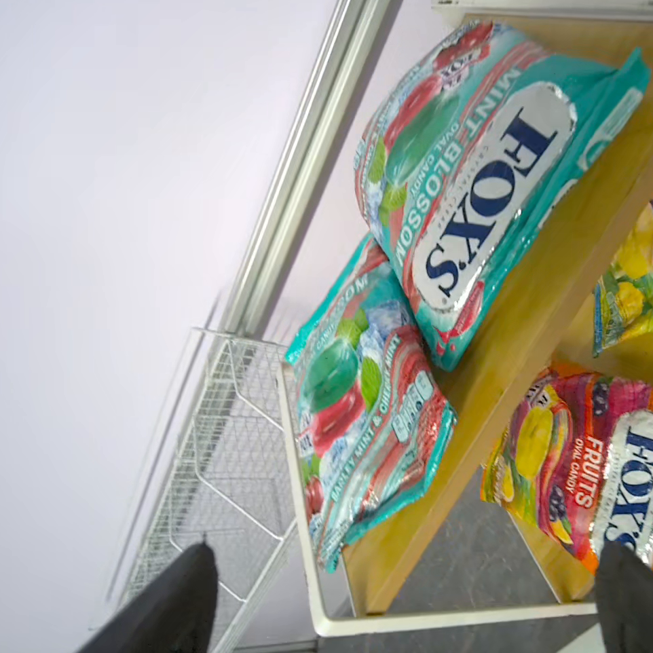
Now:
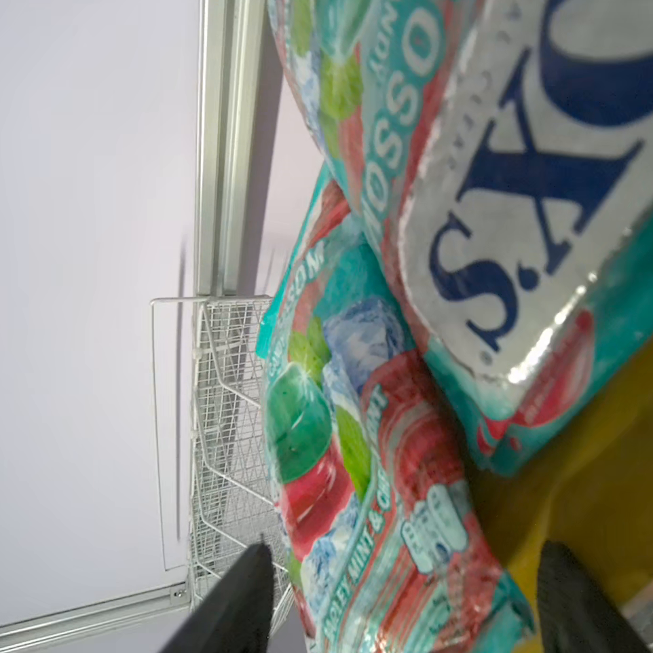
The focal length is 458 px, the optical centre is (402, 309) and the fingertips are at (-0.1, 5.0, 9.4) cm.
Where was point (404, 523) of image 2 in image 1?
[394, 417]
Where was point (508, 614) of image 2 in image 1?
[449, 422]
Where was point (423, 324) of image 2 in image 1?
[419, 293]
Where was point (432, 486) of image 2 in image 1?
[416, 377]
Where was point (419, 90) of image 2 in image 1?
[430, 201]
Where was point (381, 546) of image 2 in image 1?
[378, 434]
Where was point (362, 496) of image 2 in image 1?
[370, 409]
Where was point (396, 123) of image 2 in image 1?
[419, 211]
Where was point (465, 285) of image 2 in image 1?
[439, 271]
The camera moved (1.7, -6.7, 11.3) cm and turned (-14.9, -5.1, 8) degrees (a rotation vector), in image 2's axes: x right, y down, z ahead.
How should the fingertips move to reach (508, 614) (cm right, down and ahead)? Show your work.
In image 1: (449, 422)
Lens distortion: small
Corrected for the turn = (449, 422) rotated by (14.9, 5.1, -8) degrees = (496, 291)
Shift in y = 291 - 614 = -323 px
Pixels from centre = 291 - 309 = -18 px
Depth = (focal length × move down - pixels from centre × move ahead) / shift = (458 × (-6.7) - (-18) × 11.3) / (-323) = (-3068.6 - (-203.4)) / (-323) = -2865.2 / (-323) = 8.9 cm
Right of the camera ≈ 2.0 cm
Down from the camera ≈ 5.6 cm
Offset = (right, down, depth) - fingertips = (2.0, 5.6, 8.9) - (-0.1, 5.0, 9.4) = (2.1, 0.6, -0.5) cm
Between the fingers? maybe
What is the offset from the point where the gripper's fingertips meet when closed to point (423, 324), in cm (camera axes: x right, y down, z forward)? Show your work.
In image 1: (419, 293)
Lens distortion: small
Corrected for the turn = (419, 293) rotated by (14.9, 5.1, -8) degrees = (451, 164)
Shift in y = 164 - 324 = -160 px
Pixels from centre = 164 - 309 = -145 px
Depth = (focal length × move down - pixels from centre × move ahead) / shift = (458 × (-6.7) - (-145) × 11.3) / (-160) = (-3068.6 - (-1638.5)) / (-160) = -1430.1 / (-160) = 8.9 cm
Right of the camera = (x - centre x) × depth / focal length = (423 - 402) × 8.9 / 458 = 0.4 cm
Down from the camera = (y - centre y) × depth / focal length = (324 - 309) × 8.9 / 458 = 0.3 cm
Offset = (right, down, depth) - fingertips = (0.4, 0.3, 8.9) - (-0.1, 5.0, 9.4) = (0.5, -4.7, -0.5) cm
Between the fingers? no
